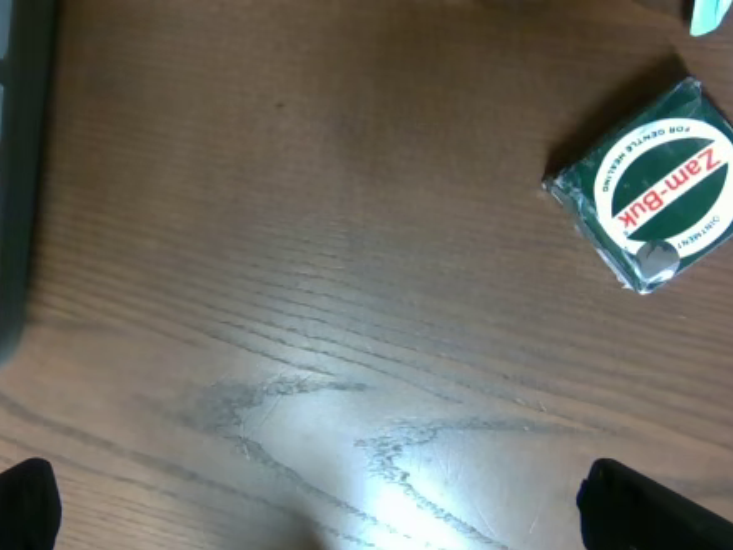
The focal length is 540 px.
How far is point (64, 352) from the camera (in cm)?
30.2
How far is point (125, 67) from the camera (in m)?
0.269
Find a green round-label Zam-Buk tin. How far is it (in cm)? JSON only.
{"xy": [670, 185], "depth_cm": 21.4}
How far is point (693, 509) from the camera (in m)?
0.073
